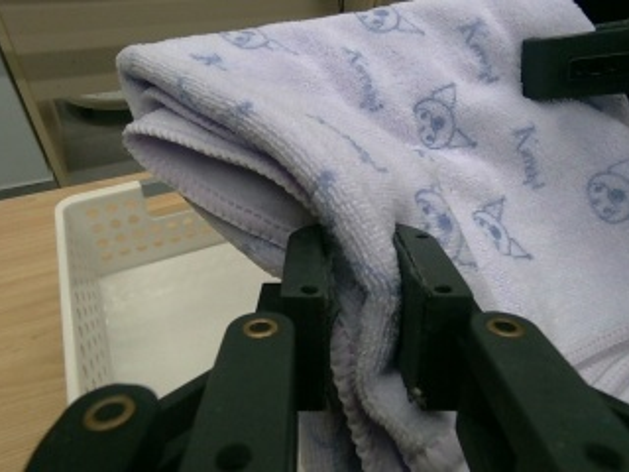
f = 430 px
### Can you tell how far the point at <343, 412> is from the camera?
3.8 inches.

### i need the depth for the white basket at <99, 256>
14.6 inches.

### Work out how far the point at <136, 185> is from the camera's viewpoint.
14.1 inches.

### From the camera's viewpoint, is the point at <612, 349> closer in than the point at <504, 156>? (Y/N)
Y.

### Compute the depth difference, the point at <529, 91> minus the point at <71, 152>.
-56.3 inches.

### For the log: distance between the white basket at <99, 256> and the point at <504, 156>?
13.3 inches.

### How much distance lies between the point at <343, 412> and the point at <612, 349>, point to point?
4.0 inches.

